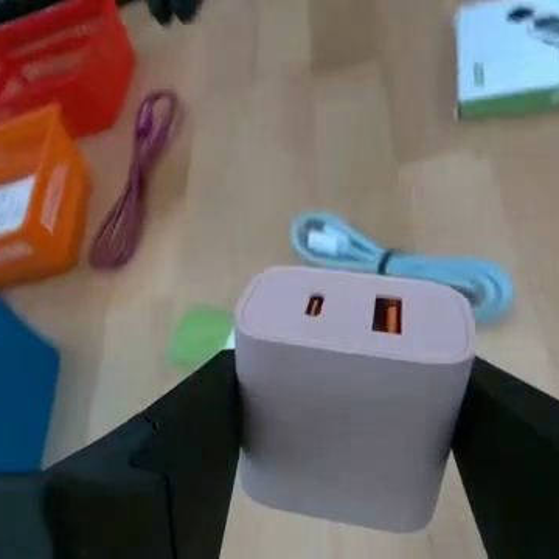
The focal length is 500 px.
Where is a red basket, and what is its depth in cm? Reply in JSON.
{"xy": [53, 56], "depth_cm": 46.2}
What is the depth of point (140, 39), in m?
0.466
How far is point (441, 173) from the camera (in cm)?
27.7
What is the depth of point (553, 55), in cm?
27.2
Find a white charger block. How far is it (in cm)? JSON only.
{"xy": [354, 340], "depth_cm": 8.3}
